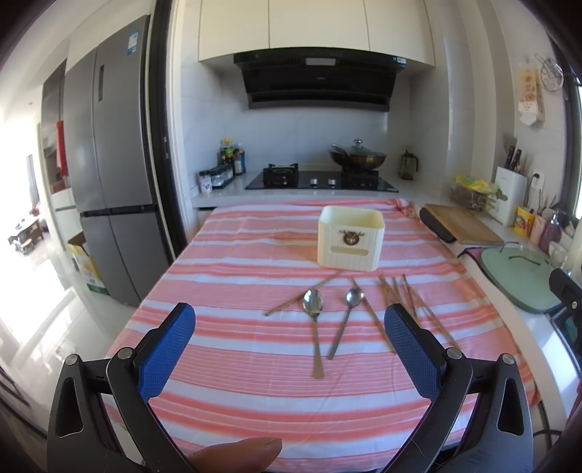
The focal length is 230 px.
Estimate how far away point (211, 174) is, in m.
1.05
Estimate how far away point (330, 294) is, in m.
0.48
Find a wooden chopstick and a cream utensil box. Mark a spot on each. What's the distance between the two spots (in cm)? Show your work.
Wooden chopstick: at (435, 319), depth ≈ 38.0 cm
Cream utensil box: at (350, 235), depth ≈ 51.0 cm
Gap across the image ≈ 24.4 cm
Depth gap = 51.0 - 38.0 = 13.0 cm
Straight-line distance = sqrt(gap across the image^2 + depth gap^2) = sqrt(24.4^2 + 13.0^2) = 27.6 cm
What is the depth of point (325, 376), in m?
0.30
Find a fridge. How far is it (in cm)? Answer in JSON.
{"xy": [112, 176], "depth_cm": 89.0}
